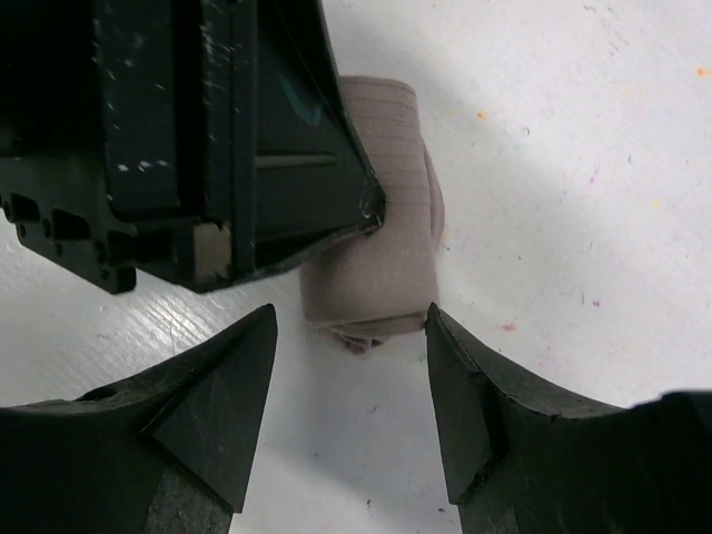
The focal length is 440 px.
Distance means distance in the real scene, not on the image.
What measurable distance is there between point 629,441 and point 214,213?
0.06 meters

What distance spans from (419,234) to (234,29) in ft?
0.32

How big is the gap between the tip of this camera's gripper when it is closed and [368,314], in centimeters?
0.7

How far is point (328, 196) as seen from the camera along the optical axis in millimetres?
123

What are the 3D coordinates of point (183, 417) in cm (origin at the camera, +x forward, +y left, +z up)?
(7.6, 3.2, -2.7)

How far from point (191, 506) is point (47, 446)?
0.04 meters

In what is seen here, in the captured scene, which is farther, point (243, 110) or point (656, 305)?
point (656, 305)

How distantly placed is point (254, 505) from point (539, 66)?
224 mm

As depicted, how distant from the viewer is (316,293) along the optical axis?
152 mm

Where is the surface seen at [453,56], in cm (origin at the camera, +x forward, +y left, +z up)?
(19.1, -3.9, 9.2)

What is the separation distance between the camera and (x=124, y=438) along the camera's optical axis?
0.190 ft

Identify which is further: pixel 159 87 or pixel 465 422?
pixel 465 422

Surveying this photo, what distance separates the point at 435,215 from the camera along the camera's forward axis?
17.5 cm

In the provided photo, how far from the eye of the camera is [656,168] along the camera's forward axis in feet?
0.65

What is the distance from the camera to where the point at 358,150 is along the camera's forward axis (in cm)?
12.9

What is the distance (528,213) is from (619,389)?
8.8 centimetres

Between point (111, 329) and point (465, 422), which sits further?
point (111, 329)

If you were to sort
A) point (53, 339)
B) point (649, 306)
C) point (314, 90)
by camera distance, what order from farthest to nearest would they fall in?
1. point (649, 306)
2. point (53, 339)
3. point (314, 90)

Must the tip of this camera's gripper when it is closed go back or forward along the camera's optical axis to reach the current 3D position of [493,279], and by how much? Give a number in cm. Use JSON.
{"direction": "forward", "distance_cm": 3.9}

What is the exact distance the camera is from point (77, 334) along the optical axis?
0.17m

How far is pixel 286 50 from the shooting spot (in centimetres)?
9.9

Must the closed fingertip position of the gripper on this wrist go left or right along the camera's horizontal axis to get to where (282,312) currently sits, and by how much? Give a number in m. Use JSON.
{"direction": "left", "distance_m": 0.029}

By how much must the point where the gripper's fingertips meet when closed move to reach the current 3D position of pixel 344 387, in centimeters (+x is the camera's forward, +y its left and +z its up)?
(3.2, 0.3, -3.2)

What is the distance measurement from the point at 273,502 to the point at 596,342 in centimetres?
15.3

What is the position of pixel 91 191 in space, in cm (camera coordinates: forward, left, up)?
(6.7, 4.2, 1.1)

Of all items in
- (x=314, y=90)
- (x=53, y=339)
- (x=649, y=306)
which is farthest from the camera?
(x=649, y=306)

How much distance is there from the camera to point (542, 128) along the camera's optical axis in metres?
0.19
